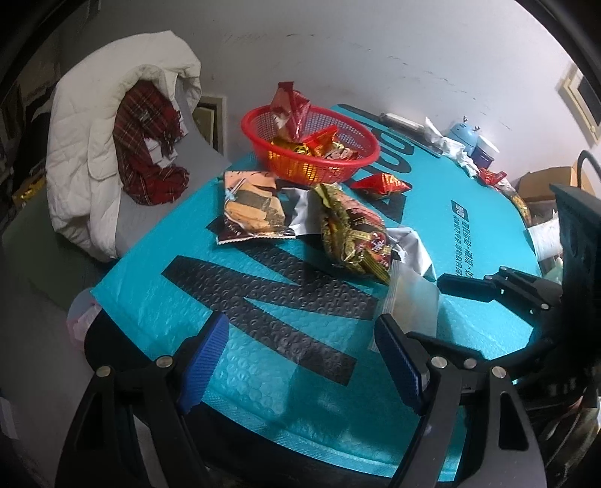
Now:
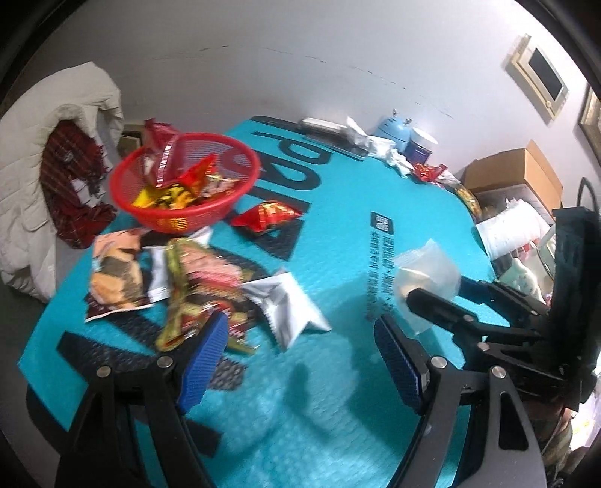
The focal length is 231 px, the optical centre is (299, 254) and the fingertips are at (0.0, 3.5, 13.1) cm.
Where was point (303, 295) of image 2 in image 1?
[423, 246]
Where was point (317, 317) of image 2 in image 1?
[432, 265]
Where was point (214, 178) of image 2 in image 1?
[337, 145]
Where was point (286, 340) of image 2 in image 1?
[415, 277]
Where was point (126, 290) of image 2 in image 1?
[269, 220]
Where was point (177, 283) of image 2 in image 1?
[332, 218]
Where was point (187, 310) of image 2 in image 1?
[358, 236]
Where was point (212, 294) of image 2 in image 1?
[374, 226]
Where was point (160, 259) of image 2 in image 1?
[305, 199]
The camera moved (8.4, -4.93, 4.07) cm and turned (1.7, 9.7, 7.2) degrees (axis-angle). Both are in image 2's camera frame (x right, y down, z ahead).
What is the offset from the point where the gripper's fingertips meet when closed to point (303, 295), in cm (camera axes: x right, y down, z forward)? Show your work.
In image 1: (423, 246)
Lens distortion: too large to triangulate
Depth: about 19.8 cm
Right of the camera = (x - centre x) * depth / focal length = (303 - 299) * 19.8 / 231 = 0.3 cm
Down from the camera = (y - centre y) * depth / focal length = (295 - 254) * 19.8 / 231 = 3.5 cm
From the fingertips = (right, down, depth) - fingertips = (0.3, 3.5, 19.8) - (0.0, 3.5, 13.1) = (0.3, 0.0, 6.7) cm
Between the fingers? no
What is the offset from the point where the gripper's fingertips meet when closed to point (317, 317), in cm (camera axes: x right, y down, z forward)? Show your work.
In image 1: (432, 265)
Lens distortion: too large to triangulate
Depth: about 19.1 cm
Right of the camera: about 1.5 cm
Down from the camera: about 5.4 cm
From the fingertips = (right, down, depth) - fingertips = (1.5, 5.4, 19.1) - (0.0, 3.5, 13.1) = (1.5, 1.9, 6.0) cm
Between the fingers? no
